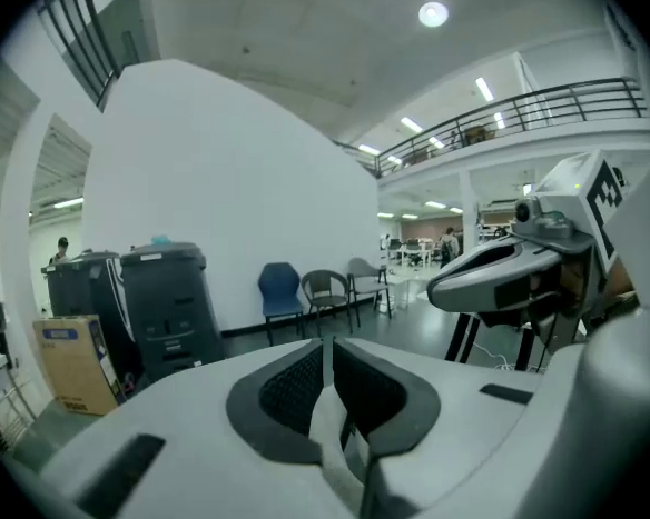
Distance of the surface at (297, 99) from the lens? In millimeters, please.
Roughly 4399 mm.
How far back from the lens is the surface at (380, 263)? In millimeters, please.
Around 2734 mm.
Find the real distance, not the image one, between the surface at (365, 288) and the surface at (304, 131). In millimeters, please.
I get 2244 mm.
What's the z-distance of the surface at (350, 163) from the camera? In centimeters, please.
233.2 cm.
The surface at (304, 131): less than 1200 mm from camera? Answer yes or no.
no
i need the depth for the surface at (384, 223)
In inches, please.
268.8 in or so.
